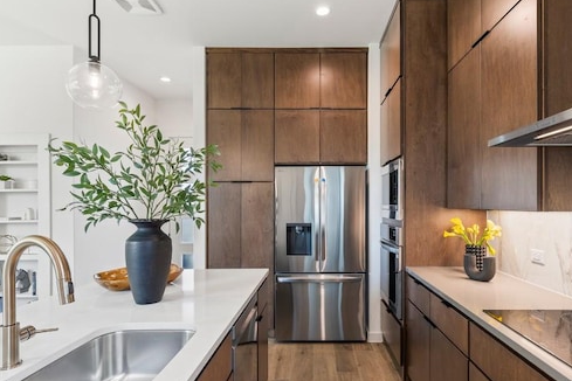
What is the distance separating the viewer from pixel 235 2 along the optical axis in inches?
122

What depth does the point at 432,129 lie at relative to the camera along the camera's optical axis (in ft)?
8.94

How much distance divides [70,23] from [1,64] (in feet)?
3.62

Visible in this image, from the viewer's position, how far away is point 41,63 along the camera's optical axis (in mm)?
4108

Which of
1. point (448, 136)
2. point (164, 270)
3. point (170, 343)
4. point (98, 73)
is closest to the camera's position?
point (170, 343)

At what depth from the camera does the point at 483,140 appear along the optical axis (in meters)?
2.07

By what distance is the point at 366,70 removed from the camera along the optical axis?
12.7 feet

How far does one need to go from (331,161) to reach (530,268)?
208 cm

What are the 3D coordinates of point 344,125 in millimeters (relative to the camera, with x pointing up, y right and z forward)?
(656, 603, 3812)

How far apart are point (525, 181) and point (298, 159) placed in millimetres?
2392

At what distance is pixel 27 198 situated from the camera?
425 centimetres

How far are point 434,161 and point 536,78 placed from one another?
46.8 inches

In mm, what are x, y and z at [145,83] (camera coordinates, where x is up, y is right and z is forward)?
(1439, -1879, 5316)

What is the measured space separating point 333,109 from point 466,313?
2627 millimetres

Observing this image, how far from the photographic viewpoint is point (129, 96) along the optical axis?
5.25 m

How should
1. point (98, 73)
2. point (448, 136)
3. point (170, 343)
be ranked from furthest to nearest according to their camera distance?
point (448, 136), point (98, 73), point (170, 343)

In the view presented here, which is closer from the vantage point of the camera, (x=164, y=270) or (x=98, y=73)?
(x=164, y=270)

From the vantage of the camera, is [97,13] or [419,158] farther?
[97,13]

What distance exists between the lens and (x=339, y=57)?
3879 mm

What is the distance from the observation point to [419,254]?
8.78 ft

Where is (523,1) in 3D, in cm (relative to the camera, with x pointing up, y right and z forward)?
(86, 109, 168)

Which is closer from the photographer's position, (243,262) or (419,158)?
(419,158)

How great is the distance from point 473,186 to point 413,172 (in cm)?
56
